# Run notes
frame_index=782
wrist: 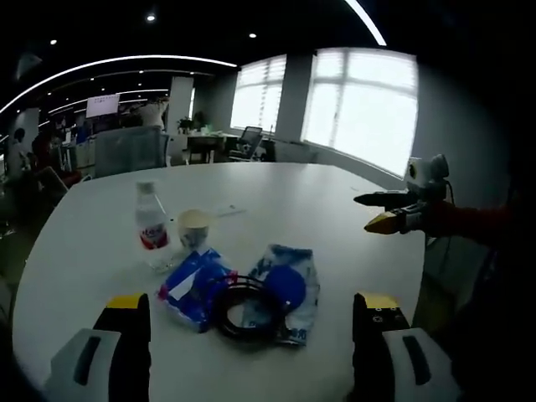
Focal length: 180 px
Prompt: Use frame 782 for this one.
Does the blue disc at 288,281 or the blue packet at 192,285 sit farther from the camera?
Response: The blue disc.

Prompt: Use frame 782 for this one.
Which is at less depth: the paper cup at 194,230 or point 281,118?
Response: The paper cup at 194,230.

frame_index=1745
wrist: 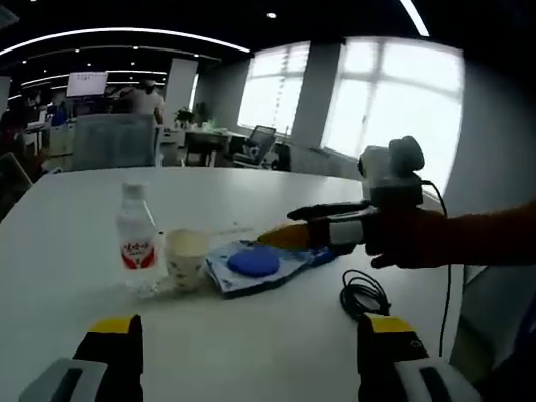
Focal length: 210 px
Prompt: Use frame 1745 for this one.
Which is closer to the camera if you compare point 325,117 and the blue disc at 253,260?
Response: The blue disc at 253,260.

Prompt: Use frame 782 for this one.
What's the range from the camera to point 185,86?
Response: Roughly 155.9 in.

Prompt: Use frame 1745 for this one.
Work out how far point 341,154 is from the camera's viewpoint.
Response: Roughly 93.0 in.

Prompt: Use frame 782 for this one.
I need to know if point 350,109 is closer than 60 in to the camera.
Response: No.

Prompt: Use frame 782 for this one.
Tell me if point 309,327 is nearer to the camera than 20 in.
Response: Yes.

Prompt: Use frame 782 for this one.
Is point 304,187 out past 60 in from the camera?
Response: No.

